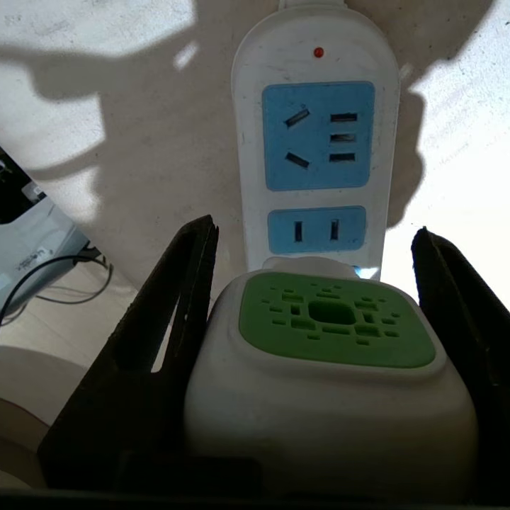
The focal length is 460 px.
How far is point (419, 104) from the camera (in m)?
0.181
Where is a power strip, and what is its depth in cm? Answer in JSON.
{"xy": [316, 127], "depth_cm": 15.3}
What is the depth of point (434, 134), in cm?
18.8
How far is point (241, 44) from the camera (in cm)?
15.5
